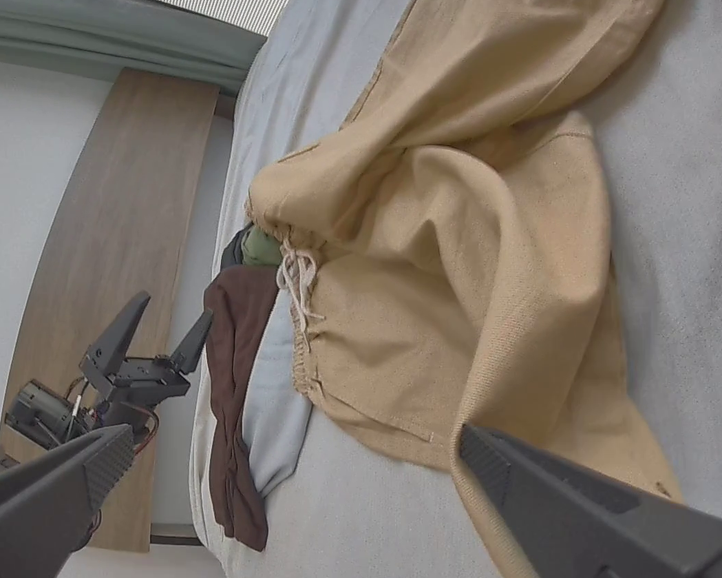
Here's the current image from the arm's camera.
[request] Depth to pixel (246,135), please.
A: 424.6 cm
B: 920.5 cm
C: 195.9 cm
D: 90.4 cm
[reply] D: 90.4 cm
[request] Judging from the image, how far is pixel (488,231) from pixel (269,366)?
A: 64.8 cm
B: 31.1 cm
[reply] B: 31.1 cm
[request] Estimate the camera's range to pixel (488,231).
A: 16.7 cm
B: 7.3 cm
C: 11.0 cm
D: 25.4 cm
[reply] A: 16.7 cm
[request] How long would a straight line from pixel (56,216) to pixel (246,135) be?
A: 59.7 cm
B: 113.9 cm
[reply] A: 59.7 cm
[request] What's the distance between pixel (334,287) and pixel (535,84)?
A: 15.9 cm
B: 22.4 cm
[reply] B: 22.4 cm
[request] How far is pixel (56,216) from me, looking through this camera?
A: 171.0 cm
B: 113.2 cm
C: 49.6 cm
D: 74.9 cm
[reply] D: 74.9 cm
